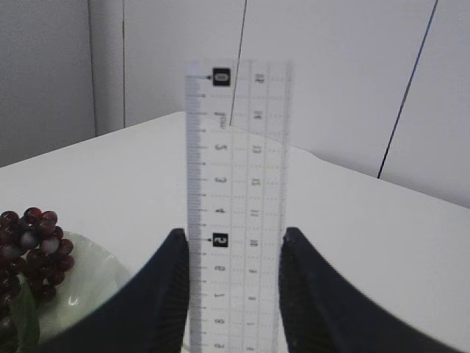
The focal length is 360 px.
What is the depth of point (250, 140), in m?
0.10
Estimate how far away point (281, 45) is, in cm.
84.4
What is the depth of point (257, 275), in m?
0.12
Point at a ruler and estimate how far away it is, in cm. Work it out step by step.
Position in the image: (237, 162)
Opposite edges: (187, 206), (284, 206)
Size in the image = 284 - 187 = 97 px
Actual size: about 3.0 cm
Depth = focal length * actual size / size in the image = 360 * 3.0 / 97 = 11.1 cm
